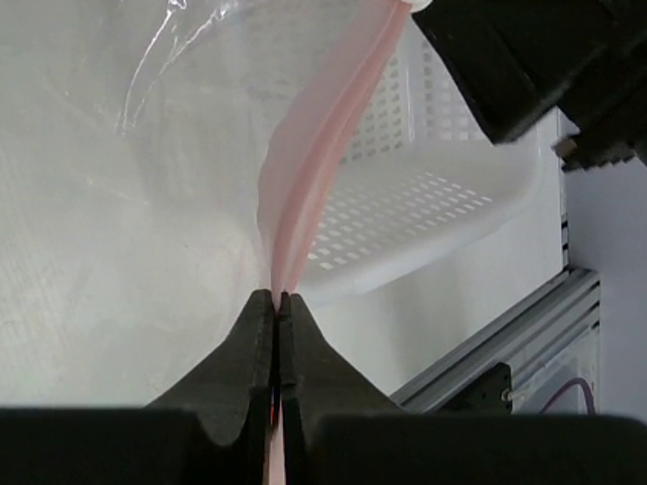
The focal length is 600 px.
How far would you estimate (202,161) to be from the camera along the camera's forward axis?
380 mm

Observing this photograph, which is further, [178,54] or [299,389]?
[178,54]

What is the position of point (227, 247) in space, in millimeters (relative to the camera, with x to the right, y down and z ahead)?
(-66, 3, 406)

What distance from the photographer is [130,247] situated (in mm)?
361

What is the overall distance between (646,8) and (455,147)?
0.910 feet

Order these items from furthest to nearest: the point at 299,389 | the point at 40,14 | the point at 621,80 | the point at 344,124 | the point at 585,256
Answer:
1. the point at 585,256
2. the point at 40,14
3. the point at 621,80
4. the point at 344,124
5. the point at 299,389

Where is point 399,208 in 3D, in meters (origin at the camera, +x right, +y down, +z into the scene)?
(0.053, -0.024, 0.419)

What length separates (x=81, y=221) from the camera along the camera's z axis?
0.338 metres

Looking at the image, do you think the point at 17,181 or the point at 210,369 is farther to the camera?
the point at 17,181

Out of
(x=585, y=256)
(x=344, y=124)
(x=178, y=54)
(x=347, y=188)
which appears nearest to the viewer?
(x=344, y=124)

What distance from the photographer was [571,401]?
2.596ft

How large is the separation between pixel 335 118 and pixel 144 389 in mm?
296

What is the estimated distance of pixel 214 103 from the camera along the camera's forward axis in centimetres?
37.7

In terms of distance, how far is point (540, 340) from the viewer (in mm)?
707

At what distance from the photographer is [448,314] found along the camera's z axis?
58.8 cm

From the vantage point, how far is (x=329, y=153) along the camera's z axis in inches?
5.68

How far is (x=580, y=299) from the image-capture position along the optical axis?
75.6 centimetres

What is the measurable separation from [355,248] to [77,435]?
1.109ft

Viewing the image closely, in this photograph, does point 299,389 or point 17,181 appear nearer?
point 299,389

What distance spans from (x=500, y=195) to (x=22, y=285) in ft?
1.060

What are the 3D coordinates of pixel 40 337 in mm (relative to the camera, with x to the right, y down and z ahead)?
(-164, 55, 335)

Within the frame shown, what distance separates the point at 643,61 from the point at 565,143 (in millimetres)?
41

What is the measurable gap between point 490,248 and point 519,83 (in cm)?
39.1
